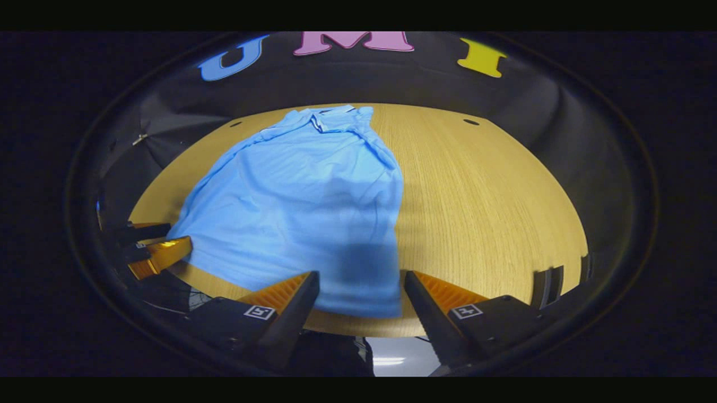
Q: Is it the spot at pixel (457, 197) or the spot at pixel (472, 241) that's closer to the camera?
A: The spot at pixel (472, 241) is closest.
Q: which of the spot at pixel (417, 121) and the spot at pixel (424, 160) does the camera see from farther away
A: The spot at pixel (417, 121) lies farther out.
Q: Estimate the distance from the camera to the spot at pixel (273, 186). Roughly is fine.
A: It's about 23 centimeters away.
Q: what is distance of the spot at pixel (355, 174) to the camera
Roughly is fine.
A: That's 24 centimeters.
